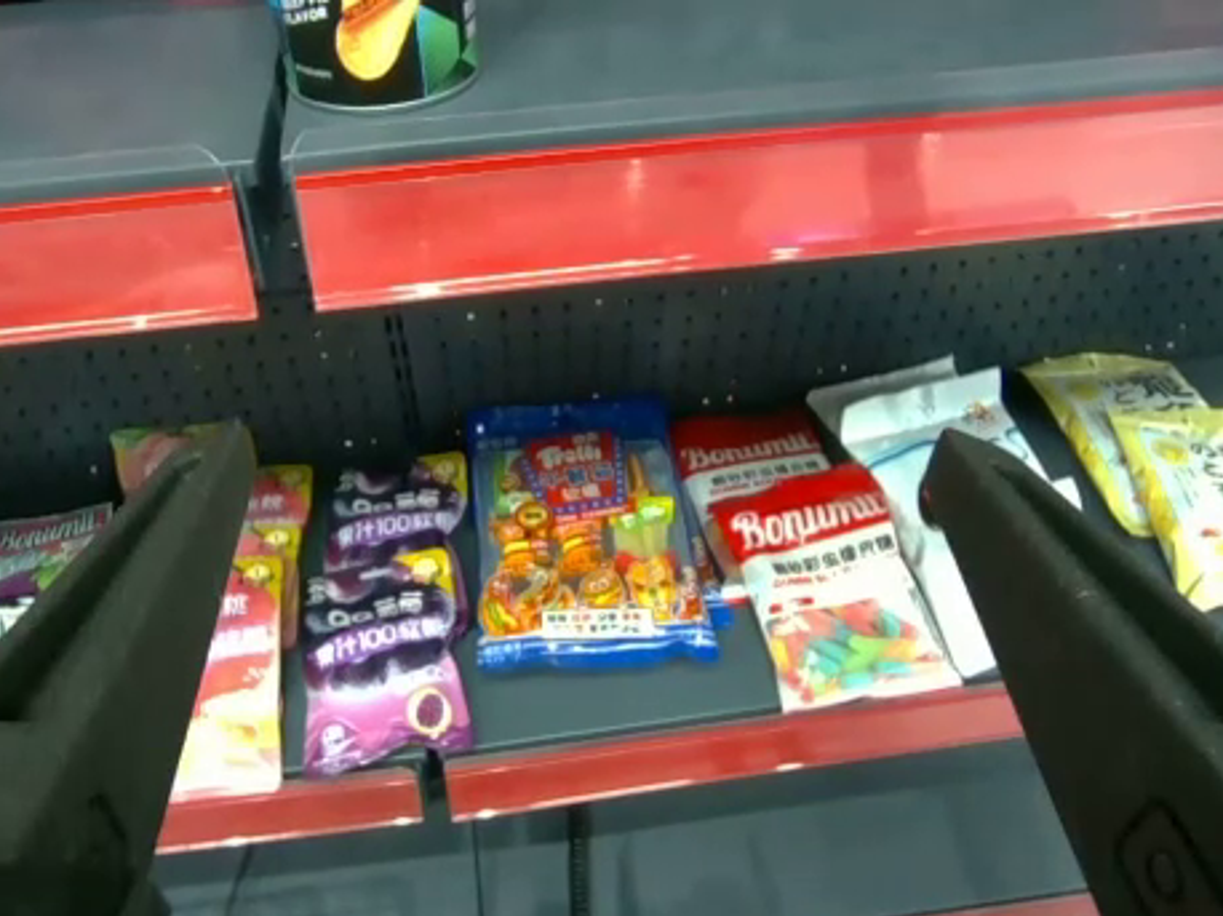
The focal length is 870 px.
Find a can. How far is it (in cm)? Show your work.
Location: (380, 54)
Edges: (284, 54), (473, 54)
Span in pixels = 473 - 284 = 189 px
Real span: about 6.0 cm
Depth = focal length * real span / span in pixels = 870 * 6.0 / 189 = 27.6 cm
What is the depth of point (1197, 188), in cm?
27.4
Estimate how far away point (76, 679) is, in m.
0.080
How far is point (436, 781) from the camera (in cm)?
57.4
